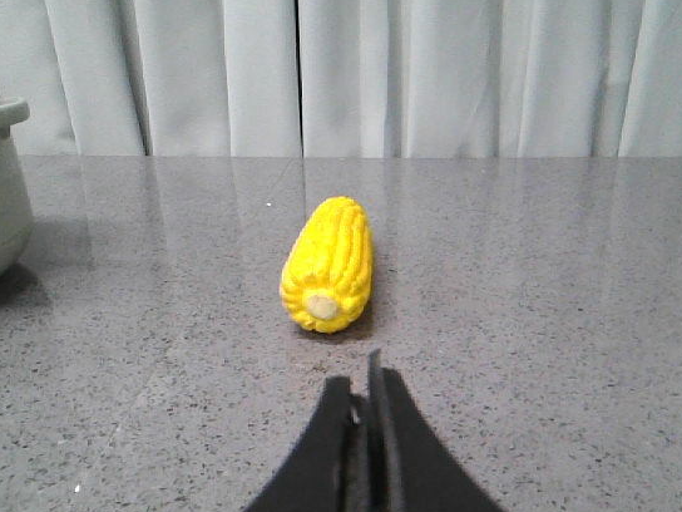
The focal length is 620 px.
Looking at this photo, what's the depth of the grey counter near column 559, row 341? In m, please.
About 0.342 m.

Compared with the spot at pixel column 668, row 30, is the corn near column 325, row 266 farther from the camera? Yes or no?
no

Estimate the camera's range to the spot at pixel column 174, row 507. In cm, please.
The depth is 23.5 cm.

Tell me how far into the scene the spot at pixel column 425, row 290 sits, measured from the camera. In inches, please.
That's 16.0 in.

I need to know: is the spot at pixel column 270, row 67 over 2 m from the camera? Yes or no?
no

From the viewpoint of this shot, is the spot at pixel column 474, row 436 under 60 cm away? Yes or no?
yes

